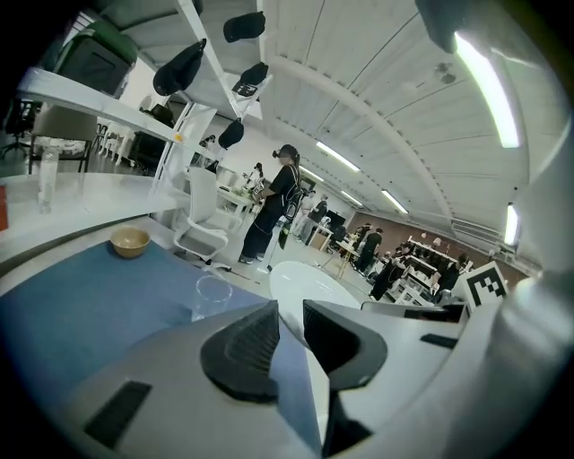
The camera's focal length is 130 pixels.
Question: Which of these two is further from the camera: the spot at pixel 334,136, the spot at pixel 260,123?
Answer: The spot at pixel 260,123 is further away.

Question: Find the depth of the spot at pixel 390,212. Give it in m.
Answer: The depth is 4.36 metres.

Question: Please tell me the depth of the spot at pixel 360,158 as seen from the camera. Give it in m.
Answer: Roughly 3.03 metres from the viewpoint.

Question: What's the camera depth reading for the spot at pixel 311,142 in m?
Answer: The camera is 3.41 metres from the spot at pixel 311,142.

